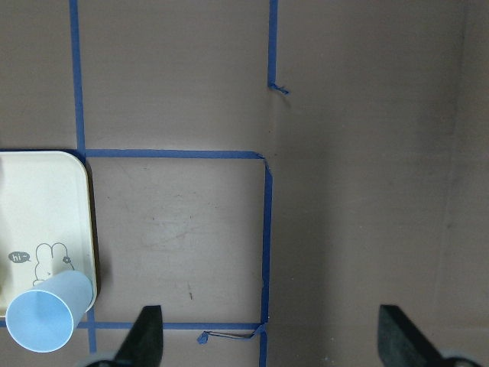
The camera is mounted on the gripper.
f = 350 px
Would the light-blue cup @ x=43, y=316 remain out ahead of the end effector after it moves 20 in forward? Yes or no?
no
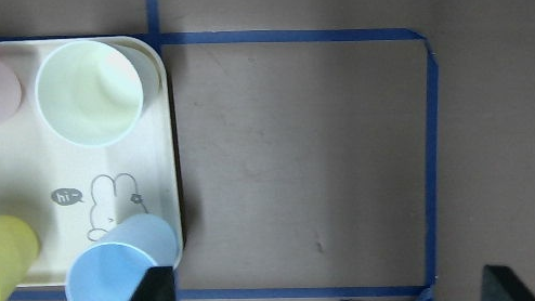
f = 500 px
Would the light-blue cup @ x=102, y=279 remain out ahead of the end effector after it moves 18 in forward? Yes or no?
no
